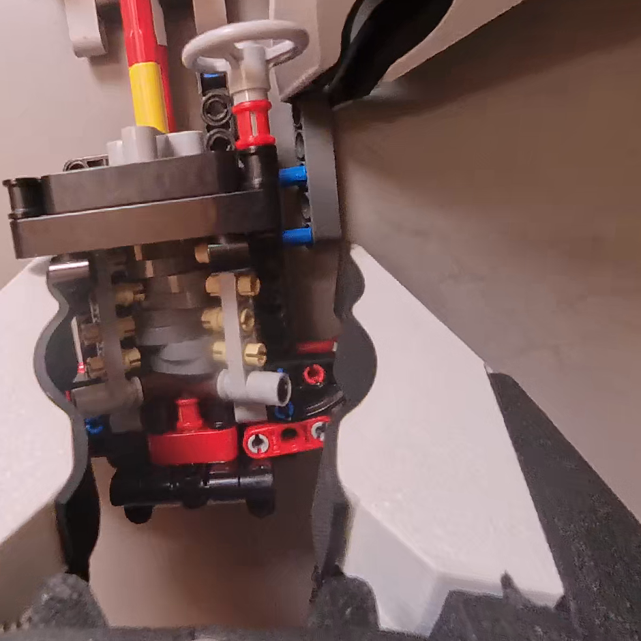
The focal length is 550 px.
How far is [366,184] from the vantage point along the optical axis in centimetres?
15.6

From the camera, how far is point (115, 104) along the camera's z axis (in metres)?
0.141

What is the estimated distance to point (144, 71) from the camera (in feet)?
0.388

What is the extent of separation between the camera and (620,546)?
2.97 inches

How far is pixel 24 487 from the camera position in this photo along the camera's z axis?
6.6 cm

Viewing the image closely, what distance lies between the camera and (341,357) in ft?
0.375

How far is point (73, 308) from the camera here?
0.379ft

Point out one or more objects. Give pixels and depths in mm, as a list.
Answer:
- beam (319, 189): 146 mm
- partly built lego car chassis (142, 196): 101 mm
- white steering wheel (245, 41): 100 mm

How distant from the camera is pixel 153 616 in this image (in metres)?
0.174
